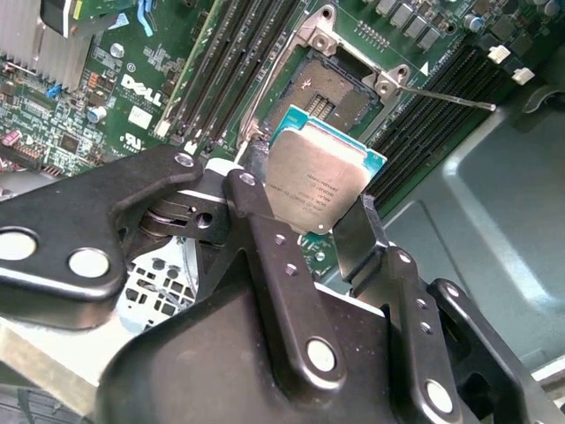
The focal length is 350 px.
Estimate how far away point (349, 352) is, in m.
0.074
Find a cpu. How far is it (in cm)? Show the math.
Pixel: (319, 181)
Endpoints: (269, 152), (353, 201)
Span in the image = √((353 - 269)² + (201 - 152)²) = 97 px
Actual span ≈ 4.2 cm
Depth = focal length × actual span / span in the image = 350 × 4.2 / 97 = 15.2 cm
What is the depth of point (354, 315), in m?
0.086
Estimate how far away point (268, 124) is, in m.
0.225
